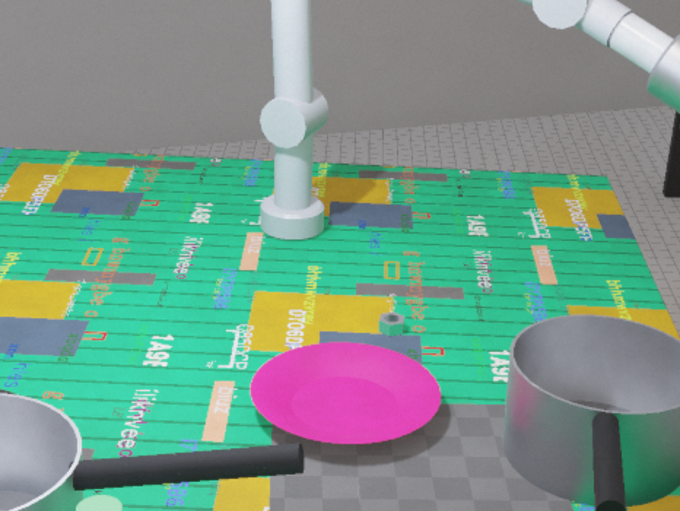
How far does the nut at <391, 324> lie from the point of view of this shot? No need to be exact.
1.3 metres.
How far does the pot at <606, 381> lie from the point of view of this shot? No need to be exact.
1.2 metres.
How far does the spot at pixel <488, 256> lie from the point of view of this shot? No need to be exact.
1.5 metres.
